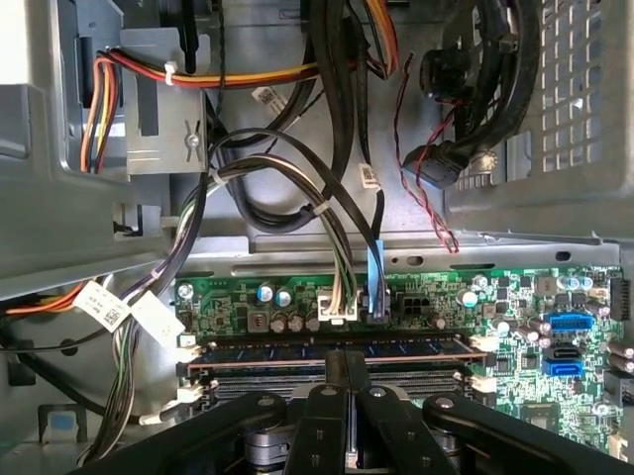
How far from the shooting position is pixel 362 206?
0.726 feet

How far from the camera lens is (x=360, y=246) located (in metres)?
0.208

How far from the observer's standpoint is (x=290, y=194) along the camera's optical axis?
0.220 metres

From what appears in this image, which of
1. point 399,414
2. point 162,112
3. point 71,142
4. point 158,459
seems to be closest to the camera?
point 158,459

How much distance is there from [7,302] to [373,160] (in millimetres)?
186

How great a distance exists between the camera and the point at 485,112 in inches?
6.11

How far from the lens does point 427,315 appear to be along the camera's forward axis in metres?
0.210

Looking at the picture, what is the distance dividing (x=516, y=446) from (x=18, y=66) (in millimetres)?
159

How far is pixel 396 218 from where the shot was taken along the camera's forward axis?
22.1 centimetres

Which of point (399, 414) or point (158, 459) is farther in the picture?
point (399, 414)

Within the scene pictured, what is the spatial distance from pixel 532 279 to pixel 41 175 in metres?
0.223

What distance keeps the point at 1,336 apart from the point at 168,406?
0.337ft

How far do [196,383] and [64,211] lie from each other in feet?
0.379

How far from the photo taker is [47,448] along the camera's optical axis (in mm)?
219

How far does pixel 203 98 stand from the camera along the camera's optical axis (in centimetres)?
16.1

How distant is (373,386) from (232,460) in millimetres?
47

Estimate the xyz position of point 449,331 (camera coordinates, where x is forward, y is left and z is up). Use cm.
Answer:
(21.0, -7.1, -4.8)

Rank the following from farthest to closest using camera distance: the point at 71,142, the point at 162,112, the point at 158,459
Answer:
the point at 71,142, the point at 162,112, the point at 158,459

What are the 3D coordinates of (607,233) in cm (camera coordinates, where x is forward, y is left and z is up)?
(9.9, -7.4, 0.2)

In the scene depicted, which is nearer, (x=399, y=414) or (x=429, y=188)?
(x=399, y=414)

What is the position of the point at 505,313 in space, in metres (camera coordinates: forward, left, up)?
(0.210, -0.102, -0.039)

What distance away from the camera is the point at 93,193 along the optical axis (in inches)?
5.39

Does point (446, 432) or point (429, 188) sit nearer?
point (446, 432)
